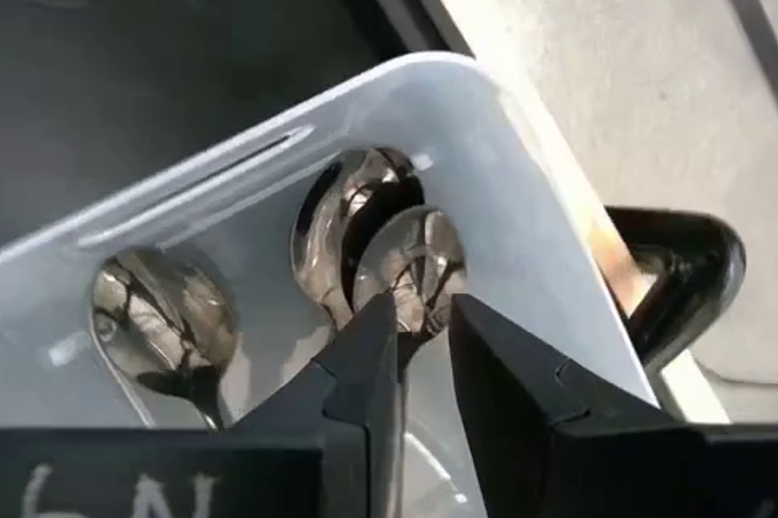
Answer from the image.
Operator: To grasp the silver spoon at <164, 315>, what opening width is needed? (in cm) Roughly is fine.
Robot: 5 centimetres.
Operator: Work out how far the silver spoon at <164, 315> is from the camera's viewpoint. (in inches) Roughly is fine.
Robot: 6 inches.
